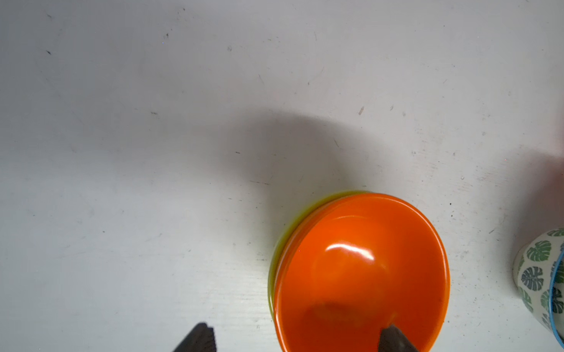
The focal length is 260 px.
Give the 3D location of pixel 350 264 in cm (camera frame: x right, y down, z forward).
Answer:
(5.3, 6.4, 19.0)

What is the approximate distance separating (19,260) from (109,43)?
0.150m

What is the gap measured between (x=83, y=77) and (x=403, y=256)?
247 millimetres

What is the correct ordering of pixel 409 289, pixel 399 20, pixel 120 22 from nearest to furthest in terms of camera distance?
pixel 409 289 → pixel 120 22 → pixel 399 20

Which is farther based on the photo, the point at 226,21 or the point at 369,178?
the point at 369,178

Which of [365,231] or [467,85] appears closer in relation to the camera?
[365,231]

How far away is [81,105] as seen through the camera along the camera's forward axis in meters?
0.189

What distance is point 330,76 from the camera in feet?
0.714

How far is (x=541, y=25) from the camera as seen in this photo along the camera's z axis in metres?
0.257

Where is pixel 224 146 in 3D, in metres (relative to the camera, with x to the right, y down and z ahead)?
(-0.043, -0.021, 0.205)

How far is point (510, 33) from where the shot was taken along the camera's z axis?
250 mm

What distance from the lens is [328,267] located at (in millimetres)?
190

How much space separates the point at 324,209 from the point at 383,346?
67 mm

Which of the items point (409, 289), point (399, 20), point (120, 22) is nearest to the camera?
point (409, 289)

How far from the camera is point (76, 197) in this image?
188 mm

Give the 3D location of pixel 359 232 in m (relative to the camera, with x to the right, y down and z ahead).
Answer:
(0.057, 0.039, 0.184)

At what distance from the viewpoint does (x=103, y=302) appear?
0.192 metres

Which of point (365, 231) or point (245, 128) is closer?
point (365, 231)

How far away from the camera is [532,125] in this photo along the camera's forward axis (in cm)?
25.8

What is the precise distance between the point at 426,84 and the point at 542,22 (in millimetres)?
156

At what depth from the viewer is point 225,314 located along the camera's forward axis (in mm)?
206

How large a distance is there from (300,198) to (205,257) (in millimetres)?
86

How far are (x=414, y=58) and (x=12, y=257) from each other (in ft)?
1.112
